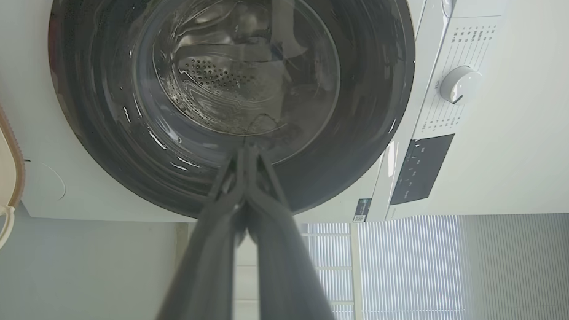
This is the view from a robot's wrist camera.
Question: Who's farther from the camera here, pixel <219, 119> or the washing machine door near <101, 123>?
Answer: I'd go with pixel <219, 119>.

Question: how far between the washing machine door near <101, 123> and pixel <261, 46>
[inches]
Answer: I'd say 10.5 in.

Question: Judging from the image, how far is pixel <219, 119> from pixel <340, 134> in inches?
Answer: About 8.2 in apart.

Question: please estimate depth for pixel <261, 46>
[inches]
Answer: Pixel <261, 46> sits about 17.1 in away.

